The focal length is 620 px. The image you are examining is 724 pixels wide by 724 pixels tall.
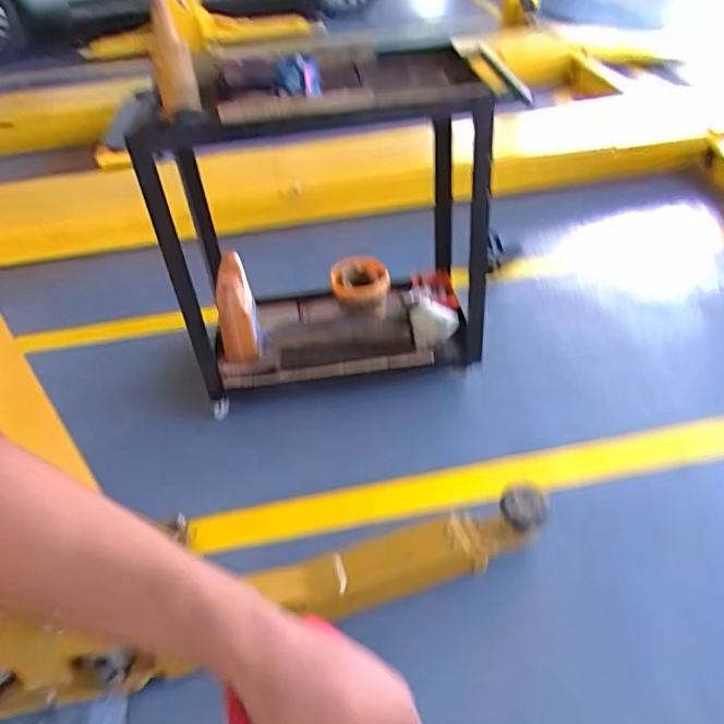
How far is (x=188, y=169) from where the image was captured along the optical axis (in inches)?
75.51

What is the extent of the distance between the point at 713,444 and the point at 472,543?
2.240 feet

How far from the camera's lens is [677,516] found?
1428mm

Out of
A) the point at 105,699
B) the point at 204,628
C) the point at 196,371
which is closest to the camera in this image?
the point at 204,628

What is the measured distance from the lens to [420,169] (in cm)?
212.1

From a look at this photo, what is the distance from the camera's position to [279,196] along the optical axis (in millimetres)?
2403

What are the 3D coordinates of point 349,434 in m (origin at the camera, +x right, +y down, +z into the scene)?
(-0.033, 0.193, 1.653)

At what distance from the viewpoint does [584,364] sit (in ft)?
5.529

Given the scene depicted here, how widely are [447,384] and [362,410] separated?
0.775 feet

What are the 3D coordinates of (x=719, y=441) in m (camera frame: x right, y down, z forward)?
(0.878, 0.194, 1.530)

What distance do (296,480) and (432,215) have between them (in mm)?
1019

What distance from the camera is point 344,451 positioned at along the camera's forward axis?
1.656 m

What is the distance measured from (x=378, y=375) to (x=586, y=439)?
1.809ft

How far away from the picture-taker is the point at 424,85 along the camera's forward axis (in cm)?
122.9

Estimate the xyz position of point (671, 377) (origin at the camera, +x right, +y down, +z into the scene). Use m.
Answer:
(0.817, 0.042, 1.645)

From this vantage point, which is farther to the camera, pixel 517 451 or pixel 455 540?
pixel 517 451

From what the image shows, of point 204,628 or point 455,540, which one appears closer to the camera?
point 204,628

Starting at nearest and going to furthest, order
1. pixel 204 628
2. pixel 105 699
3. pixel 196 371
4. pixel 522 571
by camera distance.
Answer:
pixel 204 628 < pixel 105 699 < pixel 522 571 < pixel 196 371

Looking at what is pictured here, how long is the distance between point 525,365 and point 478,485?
368 mm

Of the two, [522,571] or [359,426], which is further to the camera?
[359,426]

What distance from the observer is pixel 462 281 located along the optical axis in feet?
6.700

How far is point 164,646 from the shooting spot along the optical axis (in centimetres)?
33.6

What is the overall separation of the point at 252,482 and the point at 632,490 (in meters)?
0.964
